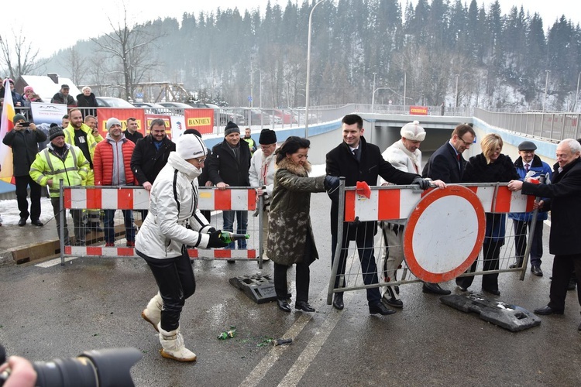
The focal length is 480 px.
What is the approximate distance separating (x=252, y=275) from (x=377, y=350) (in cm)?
234

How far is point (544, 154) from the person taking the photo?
1528cm

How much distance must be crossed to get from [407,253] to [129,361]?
362 centimetres

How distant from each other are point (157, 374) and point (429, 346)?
95.9 inches

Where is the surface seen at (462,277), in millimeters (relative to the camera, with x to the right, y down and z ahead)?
(2147, 1051, 5961)

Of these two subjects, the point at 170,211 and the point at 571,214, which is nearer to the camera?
the point at 170,211

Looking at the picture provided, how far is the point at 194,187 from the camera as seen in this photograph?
13.5 feet

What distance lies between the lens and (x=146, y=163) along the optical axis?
281 inches

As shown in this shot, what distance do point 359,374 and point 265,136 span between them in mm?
3783

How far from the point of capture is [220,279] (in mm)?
6336

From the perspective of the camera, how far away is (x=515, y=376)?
153 inches

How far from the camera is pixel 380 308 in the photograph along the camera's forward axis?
16.8 ft

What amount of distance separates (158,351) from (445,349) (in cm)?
261

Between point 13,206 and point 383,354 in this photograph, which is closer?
point 383,354

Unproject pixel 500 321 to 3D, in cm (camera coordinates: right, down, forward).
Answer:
(213, 130, 482)

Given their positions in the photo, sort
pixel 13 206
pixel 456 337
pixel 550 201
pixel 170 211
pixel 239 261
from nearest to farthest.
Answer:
1. pixel 170 211
2. pixel 456 337
3. pixel 550 201
4. pixel 239 261
5. pixel 13 206

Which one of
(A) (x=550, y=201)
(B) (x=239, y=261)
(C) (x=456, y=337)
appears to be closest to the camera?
(C) (x=456, y=337)

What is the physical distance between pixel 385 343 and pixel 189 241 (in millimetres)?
2096

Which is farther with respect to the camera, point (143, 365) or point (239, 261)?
point (239, 261)

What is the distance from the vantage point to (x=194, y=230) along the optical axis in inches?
167

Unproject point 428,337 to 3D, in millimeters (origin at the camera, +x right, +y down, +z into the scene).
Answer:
(1338, 1398, 4609)

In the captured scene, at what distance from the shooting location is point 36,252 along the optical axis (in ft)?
23.7

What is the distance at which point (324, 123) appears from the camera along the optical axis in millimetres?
34938
